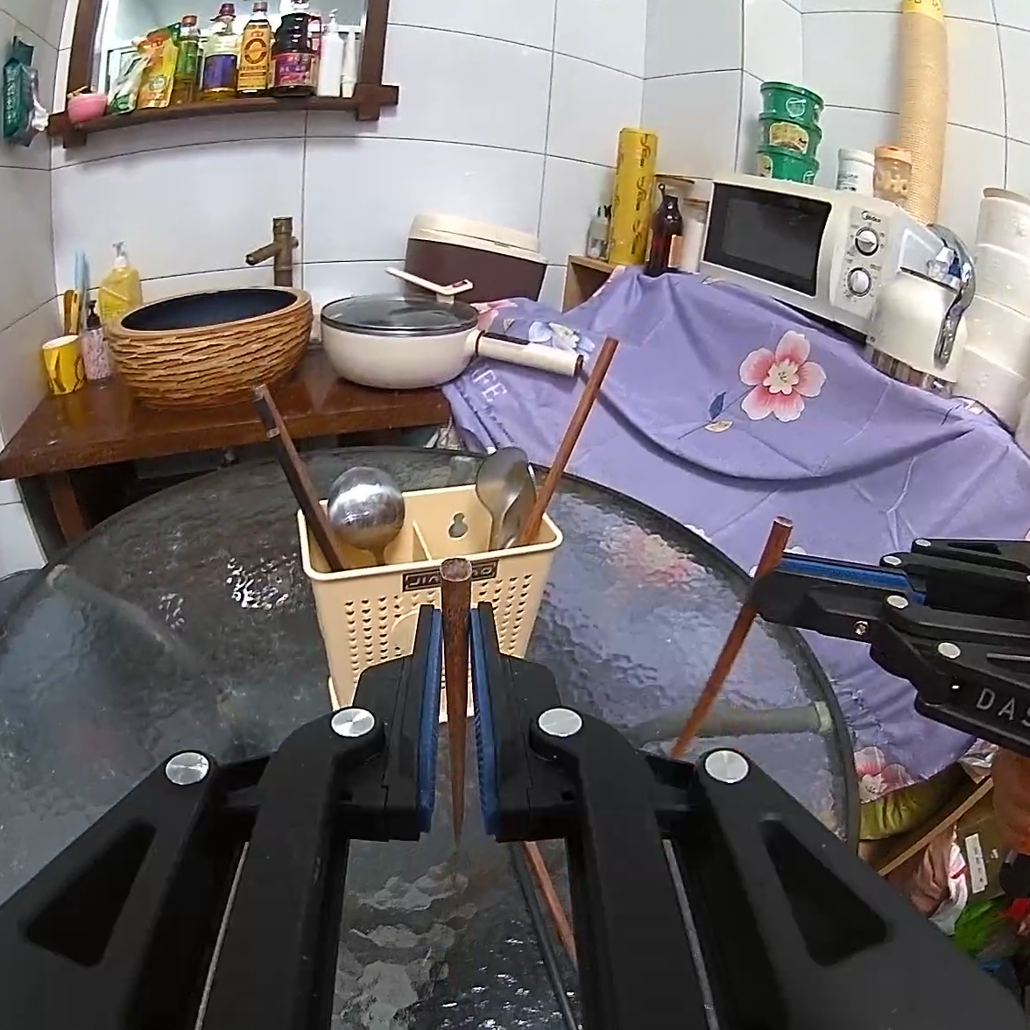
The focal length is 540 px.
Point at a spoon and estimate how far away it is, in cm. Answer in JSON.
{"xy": [363, 497], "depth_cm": 32.0}
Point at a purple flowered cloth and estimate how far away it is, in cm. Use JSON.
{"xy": [738, 415], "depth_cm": 82.4}
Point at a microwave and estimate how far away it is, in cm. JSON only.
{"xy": [816, 249], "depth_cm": 74.8}
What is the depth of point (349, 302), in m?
0.939
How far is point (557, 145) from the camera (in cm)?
117.7
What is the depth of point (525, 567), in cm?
30.0
